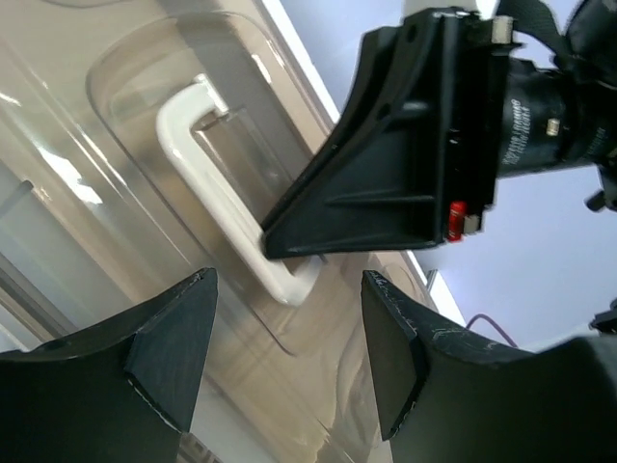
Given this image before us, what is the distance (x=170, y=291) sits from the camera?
11.6 cm

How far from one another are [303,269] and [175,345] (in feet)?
0.296

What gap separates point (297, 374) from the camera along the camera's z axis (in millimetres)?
210

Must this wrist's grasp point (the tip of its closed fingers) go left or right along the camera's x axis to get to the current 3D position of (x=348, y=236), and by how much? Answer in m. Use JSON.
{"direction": "right", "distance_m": 0.027}

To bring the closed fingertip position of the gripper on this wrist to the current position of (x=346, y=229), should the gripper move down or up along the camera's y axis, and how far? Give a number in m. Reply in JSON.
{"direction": "up", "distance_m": 0.020}

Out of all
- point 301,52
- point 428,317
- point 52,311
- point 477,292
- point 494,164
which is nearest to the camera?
point 428,317

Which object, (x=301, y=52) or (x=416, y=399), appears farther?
(x=301, y=52)

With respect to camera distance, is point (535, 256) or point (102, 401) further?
point (535, 256)

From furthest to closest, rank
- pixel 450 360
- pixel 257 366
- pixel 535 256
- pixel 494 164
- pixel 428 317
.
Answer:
pixel 535 256 > pixel 257 366 > pixel 494 164 > pixel 428 317 > pixel 450 360

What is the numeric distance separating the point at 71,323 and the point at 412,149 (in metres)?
0.155

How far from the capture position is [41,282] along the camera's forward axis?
0.133 meters

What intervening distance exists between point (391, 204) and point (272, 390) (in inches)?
4.45

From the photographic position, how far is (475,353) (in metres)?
0.068

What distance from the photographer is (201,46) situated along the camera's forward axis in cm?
19.1

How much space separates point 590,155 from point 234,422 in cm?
22.7

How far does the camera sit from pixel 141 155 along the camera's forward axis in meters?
0.161

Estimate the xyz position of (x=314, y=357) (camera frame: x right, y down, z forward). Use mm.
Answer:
(8, 71, 220)

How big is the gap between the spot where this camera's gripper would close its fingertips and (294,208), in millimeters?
33

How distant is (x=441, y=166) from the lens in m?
0.162

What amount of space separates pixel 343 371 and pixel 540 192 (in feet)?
2.008

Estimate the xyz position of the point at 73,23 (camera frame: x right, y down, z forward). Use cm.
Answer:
(-9.2, -8.5, 15.1)

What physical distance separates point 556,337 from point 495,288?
0.557 feet

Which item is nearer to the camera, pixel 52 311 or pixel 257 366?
pixel 52 311

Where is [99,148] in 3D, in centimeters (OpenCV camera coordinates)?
(-8.1, -3.5, 15.1)

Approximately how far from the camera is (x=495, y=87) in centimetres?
14.9

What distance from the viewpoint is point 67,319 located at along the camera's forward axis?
0.449ft

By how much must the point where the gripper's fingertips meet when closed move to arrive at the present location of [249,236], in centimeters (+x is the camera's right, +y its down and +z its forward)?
(-1.8, -1.6, 1.8)
